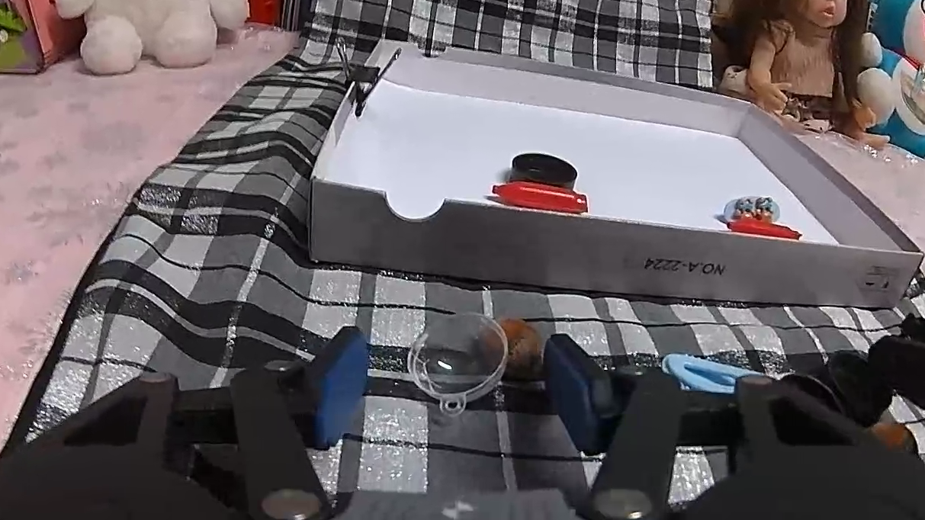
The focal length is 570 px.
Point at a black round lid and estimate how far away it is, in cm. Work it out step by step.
Position in the image: (535, 168)
Edges: (511, 164), (577, 175)
Apparent size = sqrt((577 - 511)**2 + (175 - 164)**2) = 67 px
Physical size ~ 3.5 cm
Depth = focal length * physical size / apparent size = 570 * 3.5 / 67 = 29.8 cm
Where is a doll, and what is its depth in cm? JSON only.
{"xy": [794, 23], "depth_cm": 49.8}
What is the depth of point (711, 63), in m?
0.573
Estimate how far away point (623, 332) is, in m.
0.199
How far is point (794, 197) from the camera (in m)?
0.343
